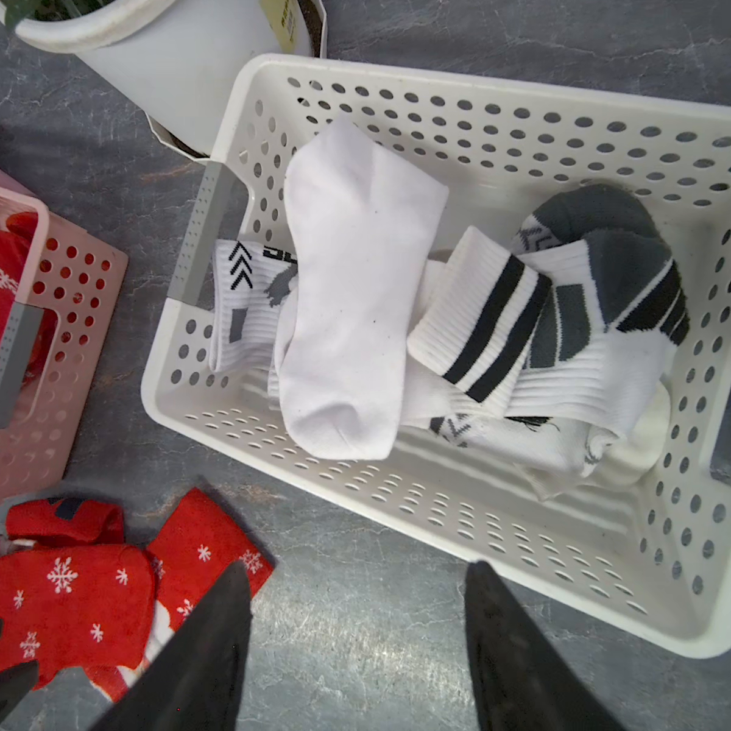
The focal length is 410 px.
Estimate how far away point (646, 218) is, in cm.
22.1
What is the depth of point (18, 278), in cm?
29.7
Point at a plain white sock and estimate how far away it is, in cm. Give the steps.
Pixel: (365, 204)
Edge pixels: (310, 452), (375, 144)
Apparent size = √((375 - 310)² + (452 - 144)²) = 315 px
Real size ≈ 16.2 cm
Distance = focal length · real size / apparent size = 410 · 16.2 / 315 = 21.1 cm
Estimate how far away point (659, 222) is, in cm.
24.7
